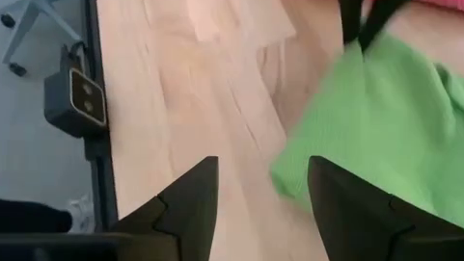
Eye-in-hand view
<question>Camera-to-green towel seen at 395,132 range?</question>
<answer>roughly 9.2 inches</answer>
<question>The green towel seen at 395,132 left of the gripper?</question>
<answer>no</answer>
